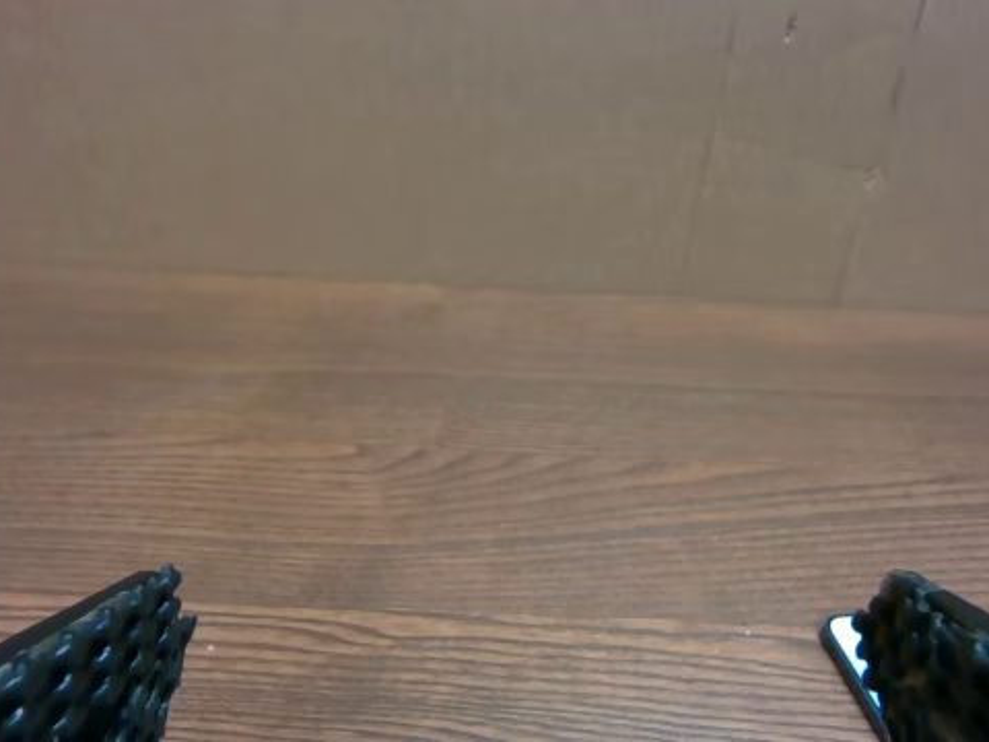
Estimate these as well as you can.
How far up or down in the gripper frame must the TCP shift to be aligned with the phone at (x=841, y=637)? 16.1 cm down
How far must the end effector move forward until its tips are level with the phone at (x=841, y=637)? 14.0 cm
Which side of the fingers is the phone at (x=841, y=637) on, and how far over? 14.9 cm to the right
